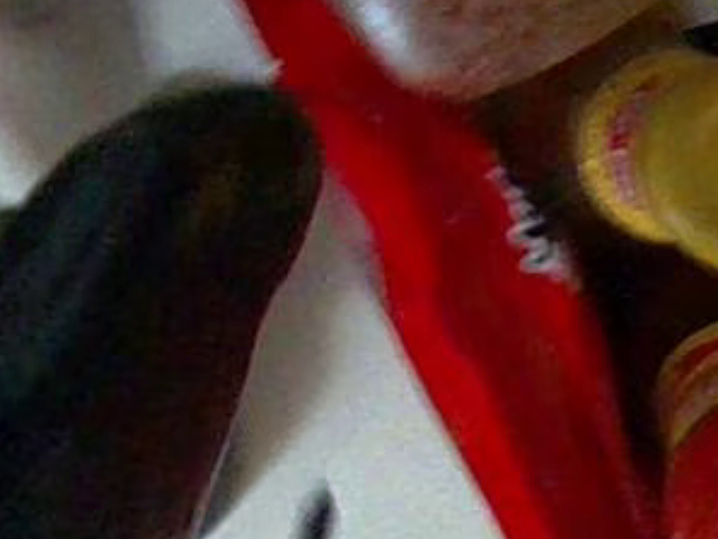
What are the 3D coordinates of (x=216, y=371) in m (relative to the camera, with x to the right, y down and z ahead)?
(-0.011, 0.008, 0.081)

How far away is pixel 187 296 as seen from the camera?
2.88 inches

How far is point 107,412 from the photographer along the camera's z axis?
66mm

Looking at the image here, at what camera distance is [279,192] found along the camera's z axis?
89 mm

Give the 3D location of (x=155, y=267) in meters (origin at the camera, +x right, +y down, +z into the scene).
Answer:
(-0.013, 0.000, 0.070)

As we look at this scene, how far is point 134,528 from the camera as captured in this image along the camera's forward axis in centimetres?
7.1

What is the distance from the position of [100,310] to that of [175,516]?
0.063 ft

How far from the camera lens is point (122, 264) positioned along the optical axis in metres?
0.07

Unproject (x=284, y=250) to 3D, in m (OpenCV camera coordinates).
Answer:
(-0.007, -0.002, 0.094)

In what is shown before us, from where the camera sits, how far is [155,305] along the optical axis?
69 mm

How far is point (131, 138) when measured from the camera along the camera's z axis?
76 millimetres

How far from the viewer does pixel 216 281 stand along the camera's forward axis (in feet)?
0.26

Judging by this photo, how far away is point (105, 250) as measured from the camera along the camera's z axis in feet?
0.22
